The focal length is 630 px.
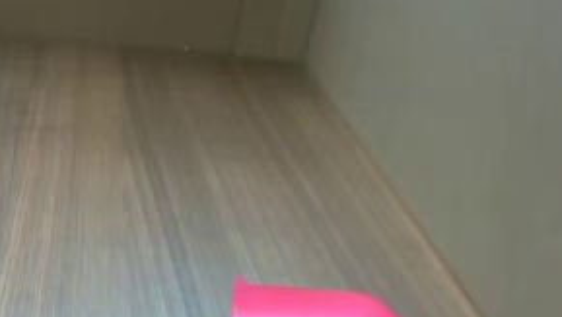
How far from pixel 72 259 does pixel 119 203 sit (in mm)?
88

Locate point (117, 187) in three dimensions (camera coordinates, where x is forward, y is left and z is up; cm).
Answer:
(57.8, 15.2, -2.7)

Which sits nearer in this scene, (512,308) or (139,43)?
(512,308)

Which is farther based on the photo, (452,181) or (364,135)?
(364,135)

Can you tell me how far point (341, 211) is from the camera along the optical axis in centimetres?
61.7

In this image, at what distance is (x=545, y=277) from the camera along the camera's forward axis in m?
0.453

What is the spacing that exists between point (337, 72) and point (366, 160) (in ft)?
0.550

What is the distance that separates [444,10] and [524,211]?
216 millimetres

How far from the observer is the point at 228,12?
89.6 centimetres

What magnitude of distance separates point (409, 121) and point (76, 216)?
1.113 ft

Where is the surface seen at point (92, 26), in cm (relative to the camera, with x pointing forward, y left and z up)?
(86.2, 26.1, 18.2)

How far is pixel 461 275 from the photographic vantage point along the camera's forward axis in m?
0.547

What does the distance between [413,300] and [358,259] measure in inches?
2.35

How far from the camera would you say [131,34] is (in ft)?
2.888

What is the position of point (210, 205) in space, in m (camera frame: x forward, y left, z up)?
(0.585, 0.066, -0.044)

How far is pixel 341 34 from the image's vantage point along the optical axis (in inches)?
32.70

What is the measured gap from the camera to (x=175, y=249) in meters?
0.517

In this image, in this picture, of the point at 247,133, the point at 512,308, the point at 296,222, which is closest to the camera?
the point at 512,308

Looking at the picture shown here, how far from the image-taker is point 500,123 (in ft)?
1.679

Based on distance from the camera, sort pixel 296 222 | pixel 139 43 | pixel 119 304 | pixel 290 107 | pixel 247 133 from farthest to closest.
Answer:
pixel 139 43 → pixel 290 107 → pixel 247 133 → pixel 296 222 → pixel 119 304

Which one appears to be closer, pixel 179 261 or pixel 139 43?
pixel 179 261

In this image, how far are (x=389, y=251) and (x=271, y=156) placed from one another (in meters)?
0.179

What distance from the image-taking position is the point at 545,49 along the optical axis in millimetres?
468
